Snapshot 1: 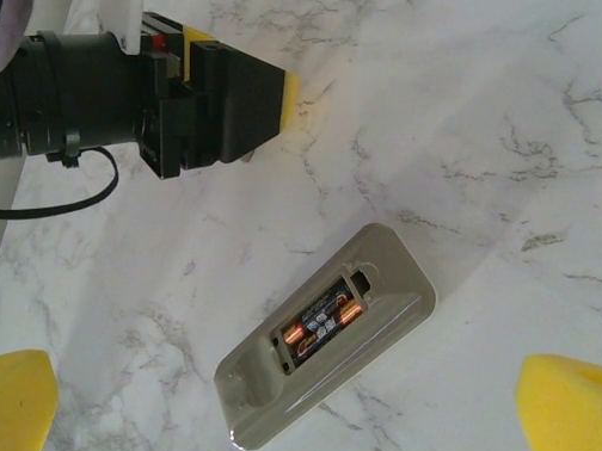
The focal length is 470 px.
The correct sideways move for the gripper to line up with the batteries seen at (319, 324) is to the right.
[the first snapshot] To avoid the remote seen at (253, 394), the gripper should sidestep right.
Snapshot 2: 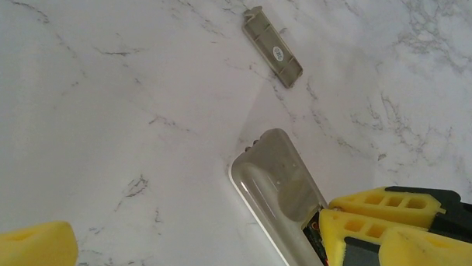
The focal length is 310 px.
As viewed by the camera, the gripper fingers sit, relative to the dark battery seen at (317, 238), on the left.
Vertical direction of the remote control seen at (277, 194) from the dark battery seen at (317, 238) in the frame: up
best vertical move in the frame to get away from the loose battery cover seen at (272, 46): down
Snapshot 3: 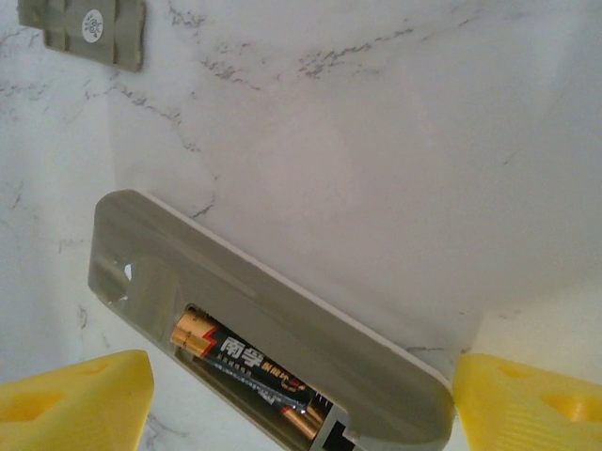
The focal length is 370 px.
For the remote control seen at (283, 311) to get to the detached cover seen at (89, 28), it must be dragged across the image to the left.
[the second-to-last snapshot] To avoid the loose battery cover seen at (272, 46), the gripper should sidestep left.
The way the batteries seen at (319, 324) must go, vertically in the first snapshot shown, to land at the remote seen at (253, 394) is down.
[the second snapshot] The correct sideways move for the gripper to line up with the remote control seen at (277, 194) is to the right.
